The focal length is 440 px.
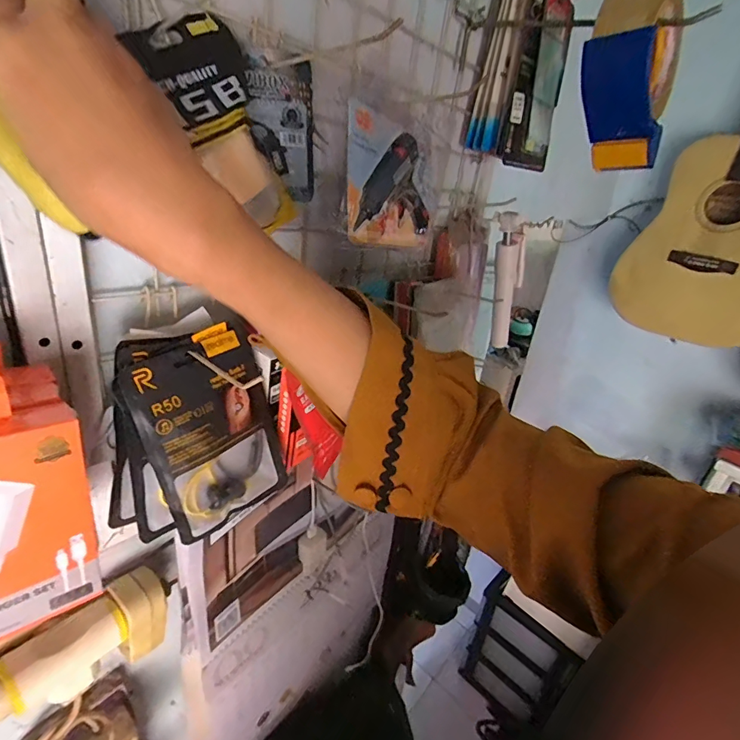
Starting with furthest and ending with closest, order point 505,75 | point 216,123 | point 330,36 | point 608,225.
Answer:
point 608,225 > point 505,75 > point 330,36 > point 216,123

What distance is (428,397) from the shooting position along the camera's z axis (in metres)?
0.296

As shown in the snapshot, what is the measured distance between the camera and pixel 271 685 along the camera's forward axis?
0.694 metres

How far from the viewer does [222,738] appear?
631mm

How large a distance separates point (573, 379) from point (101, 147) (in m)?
1.579

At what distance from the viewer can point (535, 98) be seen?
1.791ft

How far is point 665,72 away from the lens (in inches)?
18.38

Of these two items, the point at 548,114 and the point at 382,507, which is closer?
the point at 382,507

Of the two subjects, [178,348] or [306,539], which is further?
[306,539]

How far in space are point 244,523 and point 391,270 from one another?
1.175 ft

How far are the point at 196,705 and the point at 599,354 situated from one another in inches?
54.84

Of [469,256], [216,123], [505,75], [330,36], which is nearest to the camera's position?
[216,123]

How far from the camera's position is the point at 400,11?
1.459 feet

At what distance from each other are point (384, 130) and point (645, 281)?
1.112 meters

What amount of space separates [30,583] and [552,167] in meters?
1.421

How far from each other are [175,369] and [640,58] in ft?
1.553

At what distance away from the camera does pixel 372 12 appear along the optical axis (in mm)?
420

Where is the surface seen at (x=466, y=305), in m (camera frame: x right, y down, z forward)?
(0.133, -0.088, 0.598)

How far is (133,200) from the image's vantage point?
0.192 m

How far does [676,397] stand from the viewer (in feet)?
4.347

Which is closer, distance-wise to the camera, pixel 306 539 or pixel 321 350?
pixel 321 350

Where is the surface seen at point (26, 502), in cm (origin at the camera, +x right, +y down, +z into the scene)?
(-18.1, 7.0, 23.1)

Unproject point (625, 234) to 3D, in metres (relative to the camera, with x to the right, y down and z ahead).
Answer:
(0.769, -0.408, 1.317)
